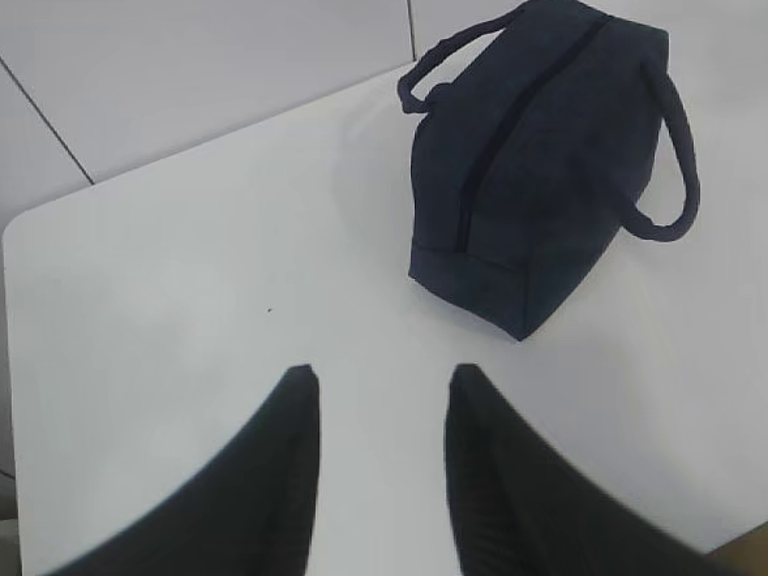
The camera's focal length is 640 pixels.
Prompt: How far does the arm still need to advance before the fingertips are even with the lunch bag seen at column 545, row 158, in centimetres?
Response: About 33.1cm

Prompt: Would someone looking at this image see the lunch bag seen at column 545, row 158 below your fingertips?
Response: No

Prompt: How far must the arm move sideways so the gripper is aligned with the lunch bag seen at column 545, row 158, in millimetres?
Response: 116mm right

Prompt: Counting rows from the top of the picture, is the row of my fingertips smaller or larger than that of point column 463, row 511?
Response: Smaller

